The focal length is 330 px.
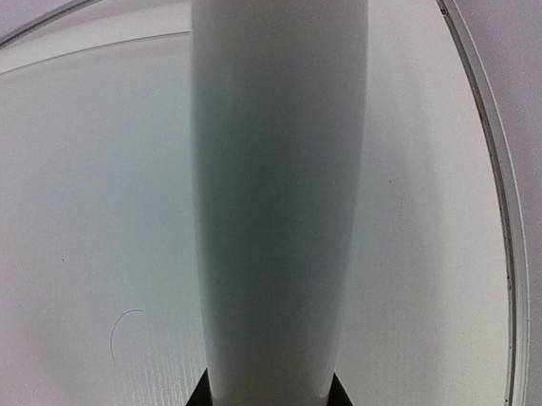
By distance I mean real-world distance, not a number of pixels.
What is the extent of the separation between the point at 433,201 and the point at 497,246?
0.05 metres

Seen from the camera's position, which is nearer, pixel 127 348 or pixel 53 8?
pixel 127 348

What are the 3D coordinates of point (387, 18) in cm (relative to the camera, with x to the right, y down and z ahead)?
(8.9, -14.1, 21.2)

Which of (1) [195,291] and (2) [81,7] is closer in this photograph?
(1) [195,291]

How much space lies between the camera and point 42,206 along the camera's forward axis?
0.730 ft

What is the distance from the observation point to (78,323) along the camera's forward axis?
0.20 metres

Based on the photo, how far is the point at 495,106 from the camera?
0.633 feet

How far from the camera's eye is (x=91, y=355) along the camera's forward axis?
194 millimetres

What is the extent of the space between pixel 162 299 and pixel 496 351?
0.721ft

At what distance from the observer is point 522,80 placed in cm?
16.5

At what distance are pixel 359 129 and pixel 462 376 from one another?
0.17m

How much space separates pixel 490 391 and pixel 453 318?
0.06 m

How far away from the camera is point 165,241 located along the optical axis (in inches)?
7.96

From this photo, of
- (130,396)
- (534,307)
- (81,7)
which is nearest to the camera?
(534,307)

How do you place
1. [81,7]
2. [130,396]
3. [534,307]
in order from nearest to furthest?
[534,307], [130,396], [81,7]

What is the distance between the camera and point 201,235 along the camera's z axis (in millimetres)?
195

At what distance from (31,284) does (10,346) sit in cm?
6.9

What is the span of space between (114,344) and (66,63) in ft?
0.83

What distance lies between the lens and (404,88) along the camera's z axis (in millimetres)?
200

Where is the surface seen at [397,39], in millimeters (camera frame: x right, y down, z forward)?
(93, -120, 208)

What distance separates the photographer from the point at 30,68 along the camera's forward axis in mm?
258

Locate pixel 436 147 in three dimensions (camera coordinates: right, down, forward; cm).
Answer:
(10.6, -3.6, 19.0)
